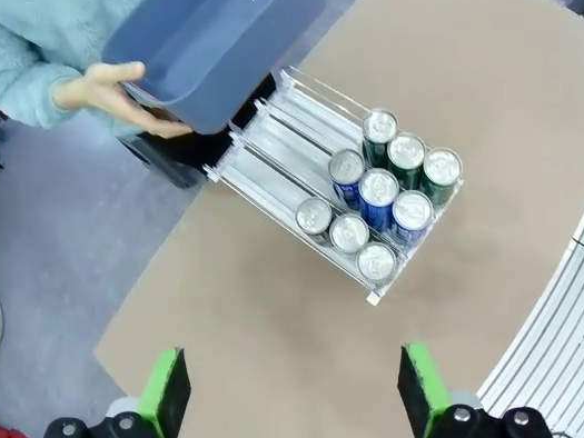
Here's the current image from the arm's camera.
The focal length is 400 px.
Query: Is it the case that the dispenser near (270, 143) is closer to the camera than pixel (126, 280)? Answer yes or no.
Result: yes
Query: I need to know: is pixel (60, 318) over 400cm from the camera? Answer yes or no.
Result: no
